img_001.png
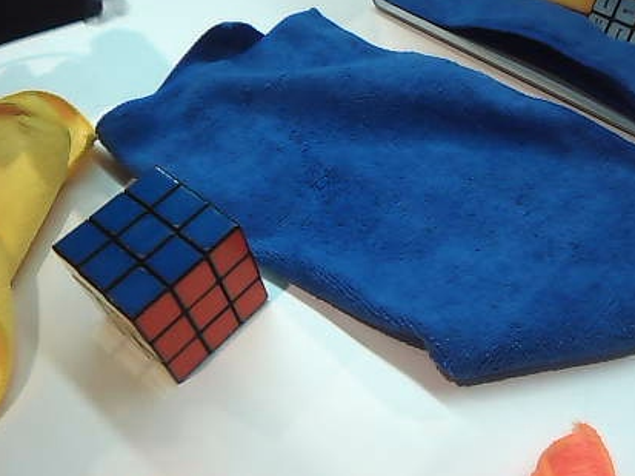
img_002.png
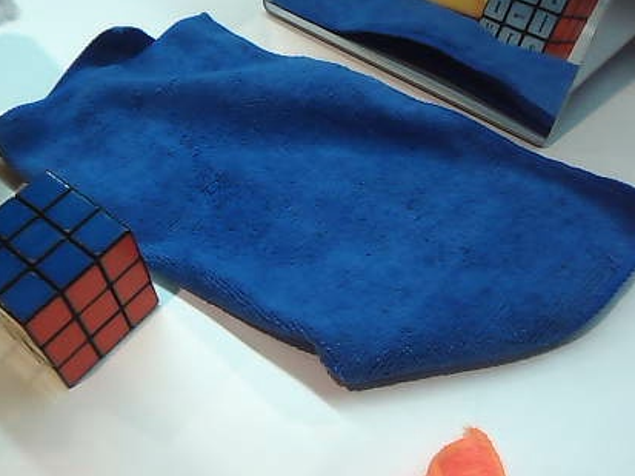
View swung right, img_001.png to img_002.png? yes
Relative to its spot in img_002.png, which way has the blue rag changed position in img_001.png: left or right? right
